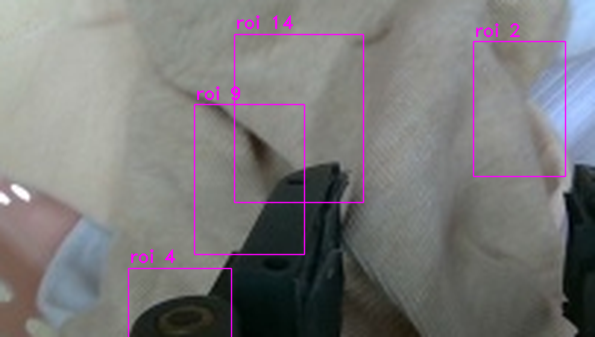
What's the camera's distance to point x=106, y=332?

13.3 centimetres.

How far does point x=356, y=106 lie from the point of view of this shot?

12.7 centimetres.

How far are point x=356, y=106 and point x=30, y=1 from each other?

9.7 centimetres.

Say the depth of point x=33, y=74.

17.4 centimetres.

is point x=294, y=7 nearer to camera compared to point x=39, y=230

Yes.

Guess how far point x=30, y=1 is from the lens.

17.5 centimetres.

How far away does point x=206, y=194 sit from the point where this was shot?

13.2 centimetres.

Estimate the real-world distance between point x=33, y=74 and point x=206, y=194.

7.0 centimetres.

